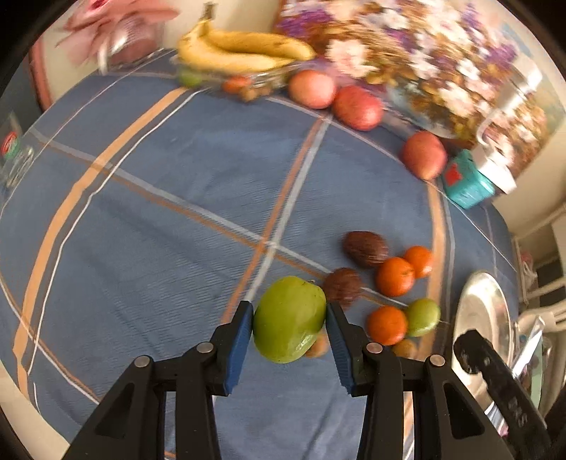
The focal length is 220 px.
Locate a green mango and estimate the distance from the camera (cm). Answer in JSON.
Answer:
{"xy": [288, 320], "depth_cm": 9.9}

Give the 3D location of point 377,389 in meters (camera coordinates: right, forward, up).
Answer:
(0.027, 0.051, -0.042)

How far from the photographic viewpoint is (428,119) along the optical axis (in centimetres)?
27.3

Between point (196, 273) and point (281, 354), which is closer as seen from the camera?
point (281, 354)

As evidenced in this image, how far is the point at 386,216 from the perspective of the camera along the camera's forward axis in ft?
0.756

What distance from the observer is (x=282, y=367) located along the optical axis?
0.152m

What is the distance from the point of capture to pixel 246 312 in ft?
0.330

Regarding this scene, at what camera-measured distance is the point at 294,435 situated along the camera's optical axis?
130mm

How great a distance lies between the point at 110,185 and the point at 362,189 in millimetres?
281

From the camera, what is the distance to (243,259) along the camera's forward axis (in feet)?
0.575

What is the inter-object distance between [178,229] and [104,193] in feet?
0.339

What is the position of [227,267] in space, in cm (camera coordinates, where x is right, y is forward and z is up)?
(-4.7, 17.0, -1.5)

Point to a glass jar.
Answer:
[13, 159]

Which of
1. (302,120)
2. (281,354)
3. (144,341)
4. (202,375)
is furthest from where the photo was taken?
(302,120)

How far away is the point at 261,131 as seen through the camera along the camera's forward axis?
23.4 centimetres

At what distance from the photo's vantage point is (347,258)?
0.200m

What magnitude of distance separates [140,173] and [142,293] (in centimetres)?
12.4

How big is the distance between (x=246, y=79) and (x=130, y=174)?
0.630 feet

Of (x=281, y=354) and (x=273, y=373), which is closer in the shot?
(x=281, y=354)
